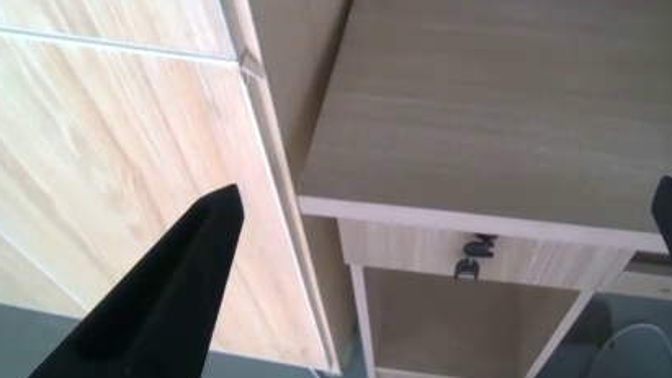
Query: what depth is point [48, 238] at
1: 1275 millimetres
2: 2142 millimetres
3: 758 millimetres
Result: 3: 758 millimetres
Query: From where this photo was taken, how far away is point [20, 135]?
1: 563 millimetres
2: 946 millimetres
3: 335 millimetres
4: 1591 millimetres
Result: 1: 563 millimetres
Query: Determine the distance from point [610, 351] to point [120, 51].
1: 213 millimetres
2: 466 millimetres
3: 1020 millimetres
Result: 3: 1020 millimetres
